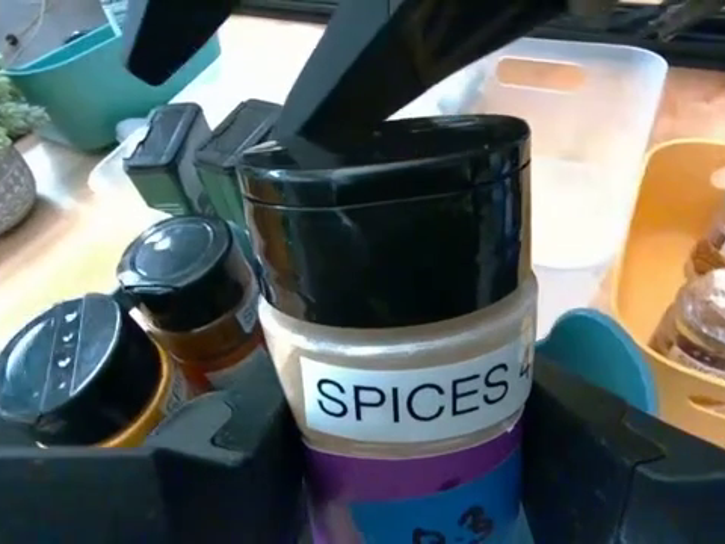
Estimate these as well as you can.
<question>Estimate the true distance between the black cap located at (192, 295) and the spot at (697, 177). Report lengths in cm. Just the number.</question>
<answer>27.0</answer>
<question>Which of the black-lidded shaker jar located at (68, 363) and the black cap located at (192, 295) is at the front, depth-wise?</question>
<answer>black-lidded shaker jar</answer>
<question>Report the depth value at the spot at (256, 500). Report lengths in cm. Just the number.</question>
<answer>6.2</answer>
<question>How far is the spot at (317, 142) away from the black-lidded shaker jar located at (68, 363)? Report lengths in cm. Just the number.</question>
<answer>10.9</answer>
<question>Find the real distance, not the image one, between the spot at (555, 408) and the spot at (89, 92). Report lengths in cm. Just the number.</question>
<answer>43.0</answer>
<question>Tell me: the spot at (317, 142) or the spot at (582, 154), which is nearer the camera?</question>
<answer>spot at (317, 142)</answer>
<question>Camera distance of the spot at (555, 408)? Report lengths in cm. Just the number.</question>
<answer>7.6</answer>
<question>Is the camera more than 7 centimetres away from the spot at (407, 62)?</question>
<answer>Yes</answer>
